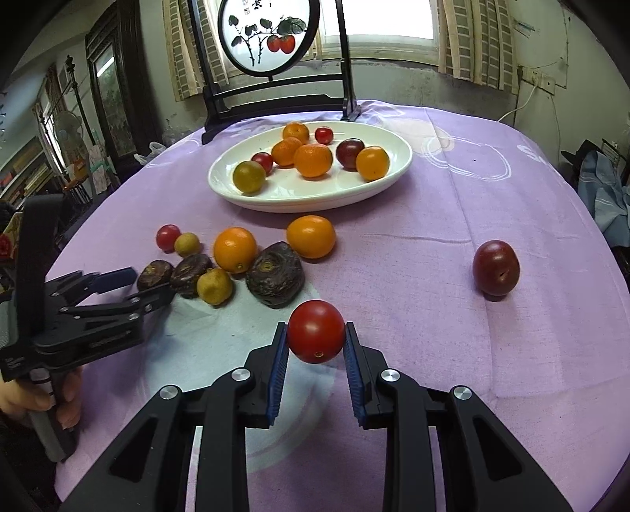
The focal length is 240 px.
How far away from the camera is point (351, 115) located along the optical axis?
41.0cm

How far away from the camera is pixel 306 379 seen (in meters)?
0.136

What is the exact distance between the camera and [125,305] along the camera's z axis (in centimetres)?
12.8

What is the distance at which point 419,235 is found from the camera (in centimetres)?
20.2

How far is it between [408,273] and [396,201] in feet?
0.309

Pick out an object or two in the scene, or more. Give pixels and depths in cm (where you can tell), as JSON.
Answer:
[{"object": "white oval dish", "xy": [398, 158]}, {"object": "red tomato", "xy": [316, 331], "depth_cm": 10.4}, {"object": "purple cloth", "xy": [433, 236], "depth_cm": 19.9}, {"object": "dark red plum", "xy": [495, 267], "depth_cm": 13.6}]

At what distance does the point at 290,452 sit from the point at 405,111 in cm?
59.8

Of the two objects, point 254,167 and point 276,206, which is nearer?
point 276,206

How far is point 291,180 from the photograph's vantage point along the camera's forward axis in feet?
0.908

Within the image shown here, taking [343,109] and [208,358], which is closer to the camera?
[208,358]

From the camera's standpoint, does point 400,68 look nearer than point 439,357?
No

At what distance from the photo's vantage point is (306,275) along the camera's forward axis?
0.189 metres

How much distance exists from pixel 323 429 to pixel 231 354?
0.078 meters

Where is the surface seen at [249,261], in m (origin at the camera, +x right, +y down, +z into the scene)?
(-0.052, -0.006, 0.183)

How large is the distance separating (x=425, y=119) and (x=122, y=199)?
0.626 m

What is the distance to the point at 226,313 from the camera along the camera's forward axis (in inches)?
6.83

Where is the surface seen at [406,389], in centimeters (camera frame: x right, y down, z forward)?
(2.9, 3.9, 6.8)

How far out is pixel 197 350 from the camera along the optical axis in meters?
0.154
